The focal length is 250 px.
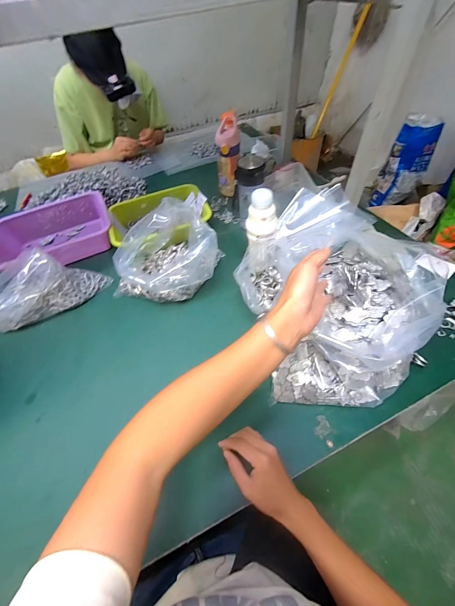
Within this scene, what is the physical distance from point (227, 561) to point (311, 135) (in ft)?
8.174

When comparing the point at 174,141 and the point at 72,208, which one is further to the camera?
the point at 174,141

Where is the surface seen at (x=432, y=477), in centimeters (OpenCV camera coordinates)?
(76.4, 65.1, 93.3)

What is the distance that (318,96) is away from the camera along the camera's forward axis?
203.6 centimetres

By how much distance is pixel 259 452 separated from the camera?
1.110 ft

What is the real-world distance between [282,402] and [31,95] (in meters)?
2.105

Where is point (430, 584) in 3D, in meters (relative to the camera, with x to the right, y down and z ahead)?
(0.626, 0.869, 0.772)

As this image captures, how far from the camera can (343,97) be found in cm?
207.7

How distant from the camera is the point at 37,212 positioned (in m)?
0.776

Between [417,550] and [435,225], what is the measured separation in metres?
1.373

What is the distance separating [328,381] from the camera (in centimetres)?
41.4

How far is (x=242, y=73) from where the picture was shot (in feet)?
5.448

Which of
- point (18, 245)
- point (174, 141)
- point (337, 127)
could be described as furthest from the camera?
point (337, 127)

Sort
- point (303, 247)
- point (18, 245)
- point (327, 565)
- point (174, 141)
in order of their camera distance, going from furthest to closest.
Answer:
point (174, 141), point (18, 245), point (303, 247), point (327, 565)

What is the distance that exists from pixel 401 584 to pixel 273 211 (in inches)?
46.37

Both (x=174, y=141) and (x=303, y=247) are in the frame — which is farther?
(x=174, y=141)

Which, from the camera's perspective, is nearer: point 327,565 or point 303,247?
point 327,565

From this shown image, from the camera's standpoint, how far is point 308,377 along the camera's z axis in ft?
1.360

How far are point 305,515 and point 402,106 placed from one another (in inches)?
28.65

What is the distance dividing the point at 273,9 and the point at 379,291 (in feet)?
6.323

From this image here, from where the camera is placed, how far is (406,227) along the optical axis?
1.259 metres

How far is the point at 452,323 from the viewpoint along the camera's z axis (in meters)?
0.486

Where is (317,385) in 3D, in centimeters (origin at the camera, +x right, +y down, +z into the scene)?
(14.6, 13.5, 40.7)
